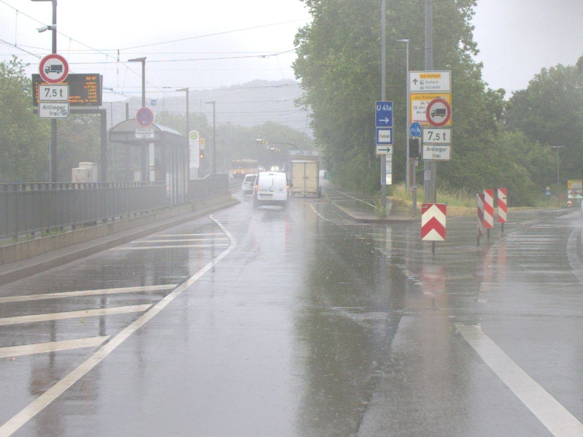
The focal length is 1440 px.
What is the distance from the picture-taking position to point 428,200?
29328 millimetres

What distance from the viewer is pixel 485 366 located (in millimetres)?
29108

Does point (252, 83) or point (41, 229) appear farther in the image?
point (252, 83)

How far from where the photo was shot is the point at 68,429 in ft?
94.1

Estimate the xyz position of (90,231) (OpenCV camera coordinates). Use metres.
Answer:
(-4.00, 0.25, 28.72)

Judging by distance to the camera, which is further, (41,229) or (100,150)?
(100,150)

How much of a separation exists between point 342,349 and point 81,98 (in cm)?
727

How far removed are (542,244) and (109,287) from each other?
28.7 feet

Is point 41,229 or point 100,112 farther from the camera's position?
point 100,112

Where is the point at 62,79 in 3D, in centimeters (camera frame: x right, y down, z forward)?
(-452, -273, 2846)

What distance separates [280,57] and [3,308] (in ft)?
24.3

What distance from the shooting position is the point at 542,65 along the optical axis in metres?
28.9

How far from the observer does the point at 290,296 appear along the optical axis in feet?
96.3

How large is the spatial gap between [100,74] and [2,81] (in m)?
1.90

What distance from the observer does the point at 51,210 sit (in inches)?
1013

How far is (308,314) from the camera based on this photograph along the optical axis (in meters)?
29.4

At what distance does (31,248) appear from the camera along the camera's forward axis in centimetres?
2346

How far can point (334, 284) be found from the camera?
29428mm

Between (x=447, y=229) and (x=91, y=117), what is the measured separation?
7547 millimetres

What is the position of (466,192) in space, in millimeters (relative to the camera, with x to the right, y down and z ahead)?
(3573, -522, 29259)

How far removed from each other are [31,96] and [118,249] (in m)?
3.46
